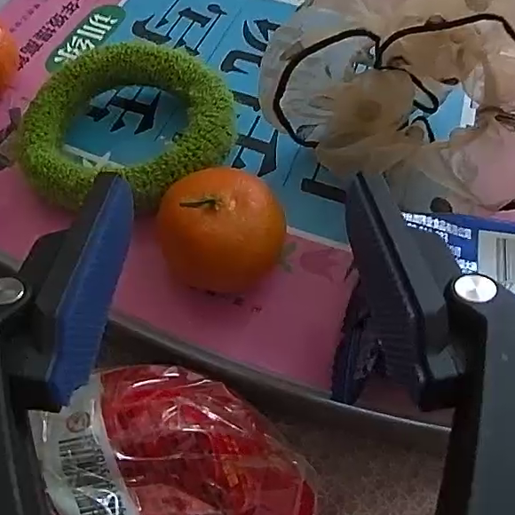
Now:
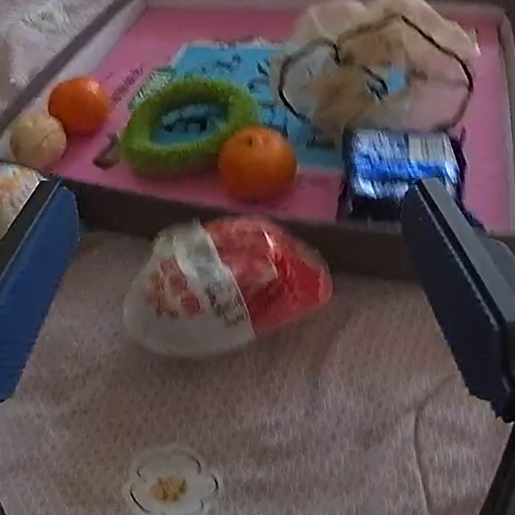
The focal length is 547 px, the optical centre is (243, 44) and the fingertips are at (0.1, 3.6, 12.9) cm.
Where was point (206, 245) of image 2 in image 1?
[100, 456]
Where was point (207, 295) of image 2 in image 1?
out of view
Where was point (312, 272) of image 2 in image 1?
[288, 478]
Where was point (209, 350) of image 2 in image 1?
out of view
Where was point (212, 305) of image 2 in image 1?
out of view
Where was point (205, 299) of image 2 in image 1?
out of view
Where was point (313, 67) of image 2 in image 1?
[335, 66]
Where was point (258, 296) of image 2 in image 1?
out of view
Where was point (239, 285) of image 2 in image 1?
out of view
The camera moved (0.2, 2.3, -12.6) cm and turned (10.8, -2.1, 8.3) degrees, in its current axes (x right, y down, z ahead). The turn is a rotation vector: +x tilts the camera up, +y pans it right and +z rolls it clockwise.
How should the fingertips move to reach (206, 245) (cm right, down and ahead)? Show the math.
Match in image 1: (100, 456)
Lens distortion: too large to triangulate
Estimated depth ≈ 19.1 cm
Right of the camera ≈ -1.4 cm
Down from the camera ≈ 7.4 cm
From the fingertips = (right, down, depth) − fingertips = (-1.4, 7.4, 19.1) − (0.1, 3.6, 12.9) = (-1.5, 3.8, 6.2) cm
Between the fingers? no
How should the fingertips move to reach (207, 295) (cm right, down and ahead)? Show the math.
Match in image 1: out of view, so can't triangulate
Estimated depth ≈ 17.8 cm
Right of the camera ≈ -1.3 cm
Down from the camera ≈ 8.8 cm
From the fingertips = (right, down, depth) − fingertips = (-1.3, 8.8, 17.8) − (0.1, 3.6, 12.9) = (-1.4, 5.2, 4.9) cm
Between the fingers? no
